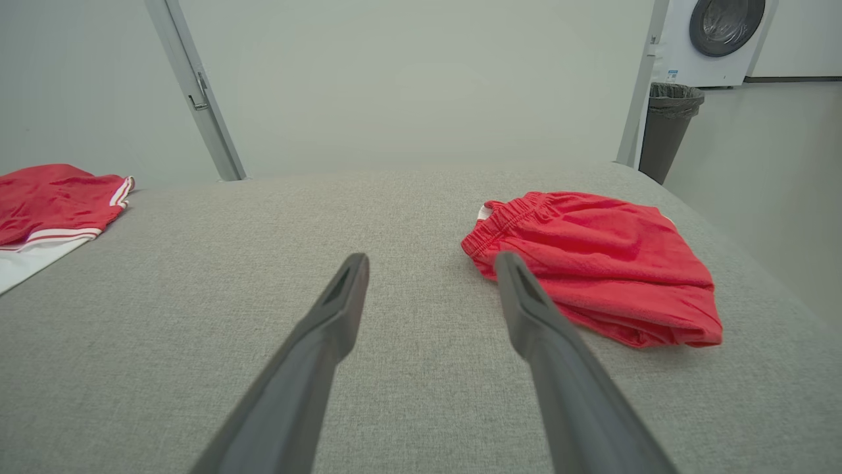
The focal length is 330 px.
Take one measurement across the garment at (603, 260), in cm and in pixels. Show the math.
Real span ≈ 18.8 cm
Endpoints: (482, 209), (715, 308)
Span in pixels = √((715 - 482)² + (308 - 209)²) = 253 px
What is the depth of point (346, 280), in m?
0.094
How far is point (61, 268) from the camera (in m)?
0.324
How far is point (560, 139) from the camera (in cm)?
73.9
